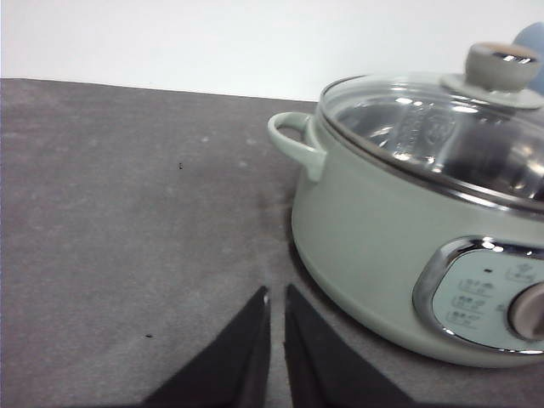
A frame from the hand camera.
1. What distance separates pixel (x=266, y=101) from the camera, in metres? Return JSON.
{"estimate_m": 0.728}
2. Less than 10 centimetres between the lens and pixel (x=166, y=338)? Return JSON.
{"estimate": false}
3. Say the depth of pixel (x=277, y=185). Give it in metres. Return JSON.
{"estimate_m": 0.464}
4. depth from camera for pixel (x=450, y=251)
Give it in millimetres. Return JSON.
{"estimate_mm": 210}
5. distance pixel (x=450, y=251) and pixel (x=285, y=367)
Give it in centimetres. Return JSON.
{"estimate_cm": 13.1}
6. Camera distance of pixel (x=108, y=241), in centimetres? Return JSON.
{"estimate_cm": 34.3}
